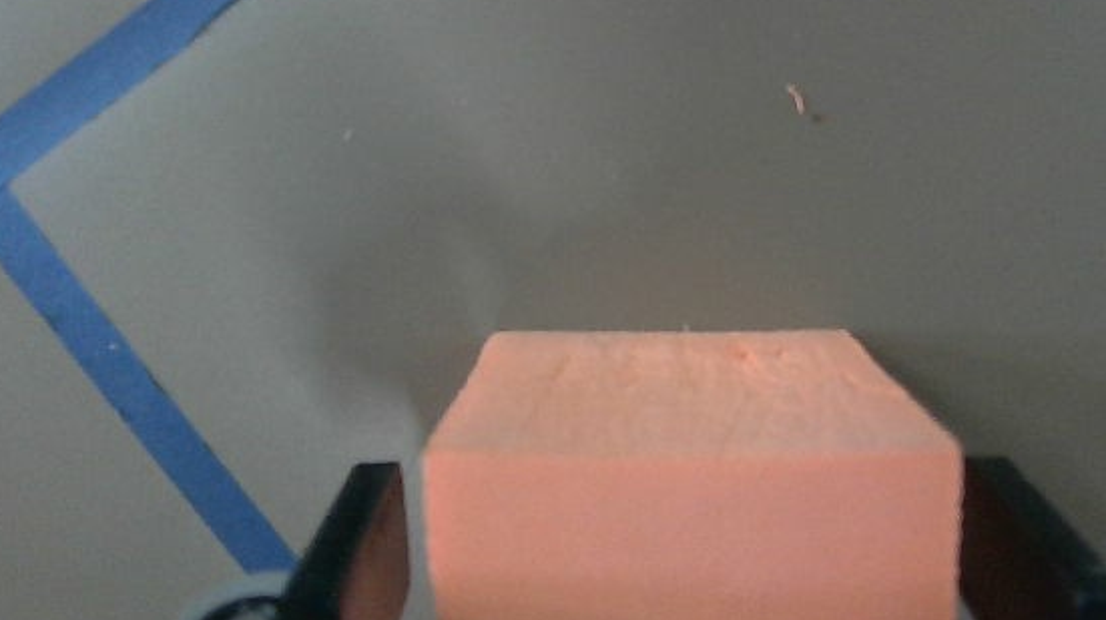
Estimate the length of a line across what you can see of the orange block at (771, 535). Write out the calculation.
Physical size ≈ 6.0 cm
Opposite edges: (428, 535), (958, 535)
Size in the image = 958 − 428 = 530 px
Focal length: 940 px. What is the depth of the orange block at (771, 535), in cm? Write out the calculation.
Distance from the camera = focal length × physical size / size in the image = 940 × 6.0 / 530 = 10.6 cm
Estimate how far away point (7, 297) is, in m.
0.17
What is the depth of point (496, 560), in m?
0.11
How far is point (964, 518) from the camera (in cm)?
13.2
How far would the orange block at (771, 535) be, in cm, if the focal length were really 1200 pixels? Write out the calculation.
Distance from the camera = focal length × physical size / size in the image = 1200 × 6.0 / 530 = 13.6 cm
